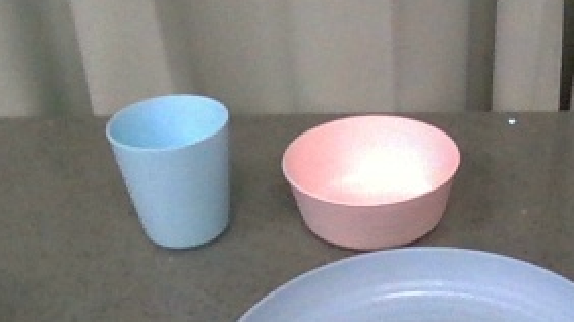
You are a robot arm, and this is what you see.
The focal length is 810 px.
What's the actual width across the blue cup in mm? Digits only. 67
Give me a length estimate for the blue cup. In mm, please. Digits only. 102
